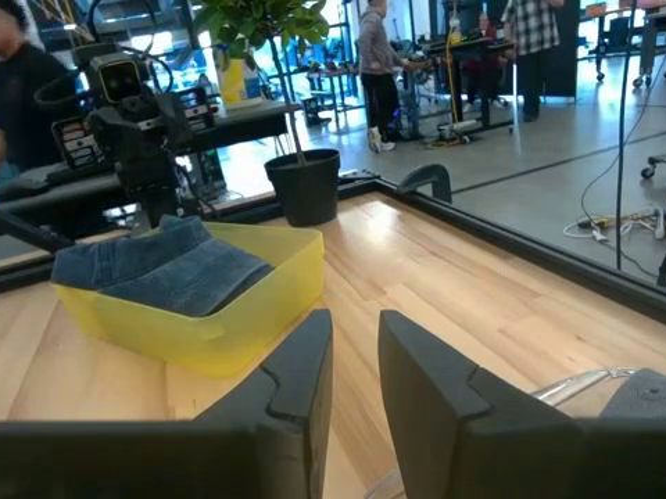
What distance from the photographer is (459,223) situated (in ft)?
1.999

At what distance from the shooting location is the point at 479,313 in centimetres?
41.9

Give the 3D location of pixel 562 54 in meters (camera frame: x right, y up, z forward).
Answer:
(2.364, 2.009, 4.699)

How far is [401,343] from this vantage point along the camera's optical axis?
86 millimetres

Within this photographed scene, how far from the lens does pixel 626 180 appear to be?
305.9cm

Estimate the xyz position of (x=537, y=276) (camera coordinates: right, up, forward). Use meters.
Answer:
(0.209, -0.028, 0.467)

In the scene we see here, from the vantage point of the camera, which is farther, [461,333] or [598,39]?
[598,39]

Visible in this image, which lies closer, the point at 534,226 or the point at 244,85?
the point at 244,85

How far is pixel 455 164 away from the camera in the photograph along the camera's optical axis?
4.019 meters

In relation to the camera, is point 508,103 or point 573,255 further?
point 508,103

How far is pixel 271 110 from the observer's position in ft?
3.424

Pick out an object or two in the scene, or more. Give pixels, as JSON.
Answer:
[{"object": "person", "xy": [14, 76]}]

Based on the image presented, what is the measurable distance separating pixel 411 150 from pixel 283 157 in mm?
4235

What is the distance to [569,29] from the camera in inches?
181.09

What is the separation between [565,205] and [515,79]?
8.027 ft

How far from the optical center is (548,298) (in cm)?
42.8

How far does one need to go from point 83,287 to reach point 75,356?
0.074 metres

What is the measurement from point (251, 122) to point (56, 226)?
480 millimetres
